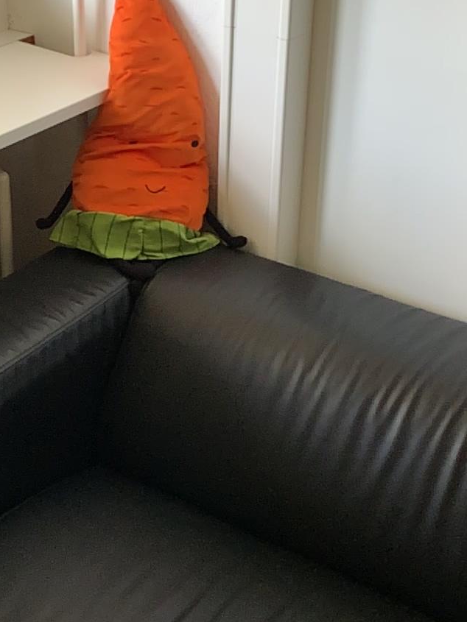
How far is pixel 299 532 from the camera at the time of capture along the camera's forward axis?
1779 millimetres

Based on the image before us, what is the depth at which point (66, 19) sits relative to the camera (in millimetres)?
2062

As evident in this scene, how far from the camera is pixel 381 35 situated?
1.79 m

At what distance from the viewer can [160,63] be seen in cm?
193

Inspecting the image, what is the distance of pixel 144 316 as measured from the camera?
190 cm

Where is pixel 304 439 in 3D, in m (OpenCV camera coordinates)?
(0.10, 0.19, 1.76)

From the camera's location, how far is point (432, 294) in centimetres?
194

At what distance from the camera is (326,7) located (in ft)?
6.03

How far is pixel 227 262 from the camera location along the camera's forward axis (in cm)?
203

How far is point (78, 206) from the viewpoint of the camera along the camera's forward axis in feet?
6.45
